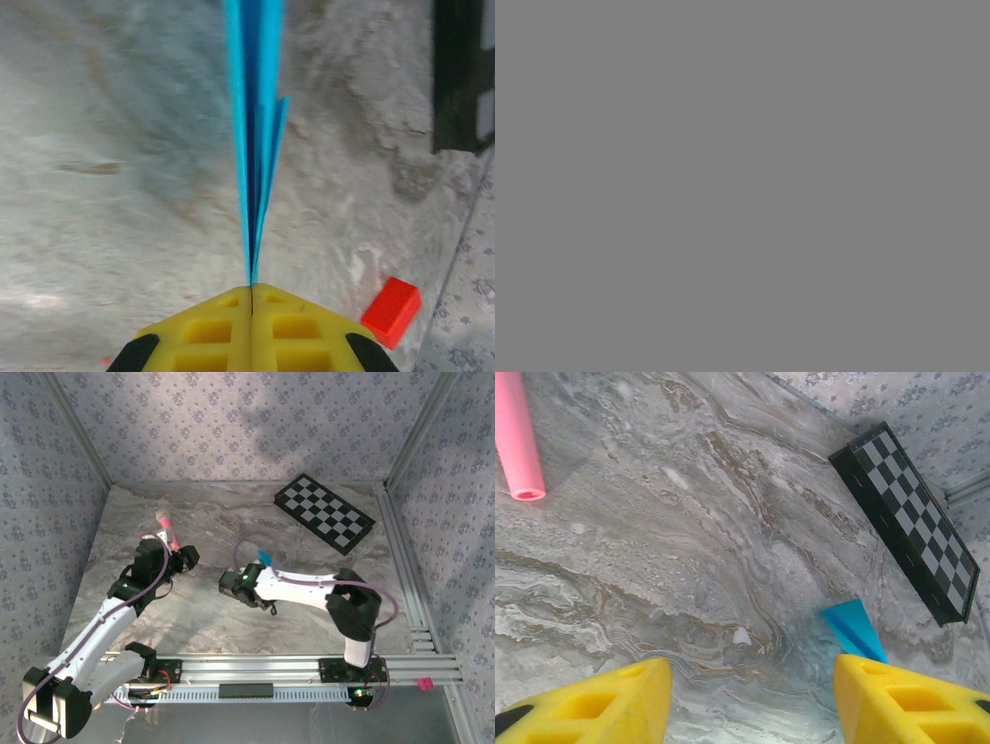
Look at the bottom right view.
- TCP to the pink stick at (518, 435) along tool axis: 17 cm
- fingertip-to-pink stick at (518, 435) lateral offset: left by 17 cm
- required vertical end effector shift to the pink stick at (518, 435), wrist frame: up by 6 cm
